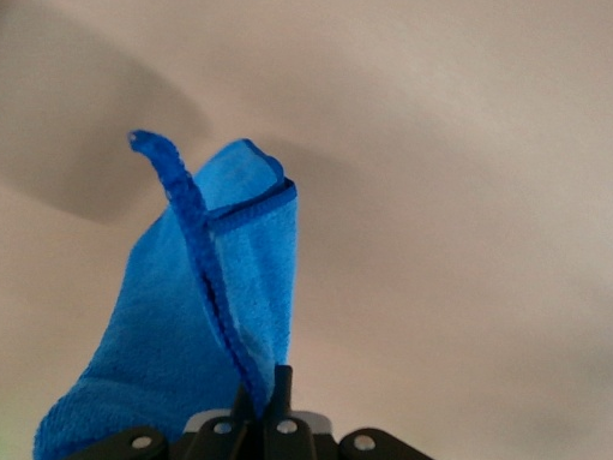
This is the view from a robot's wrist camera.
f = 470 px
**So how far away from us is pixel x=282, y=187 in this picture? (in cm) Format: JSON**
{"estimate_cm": 19.3}

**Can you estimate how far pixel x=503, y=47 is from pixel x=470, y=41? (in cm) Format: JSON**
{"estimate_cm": 3.4}

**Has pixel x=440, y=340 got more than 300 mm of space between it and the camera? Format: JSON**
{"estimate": true}

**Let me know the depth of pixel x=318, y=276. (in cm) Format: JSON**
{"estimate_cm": 51.9}

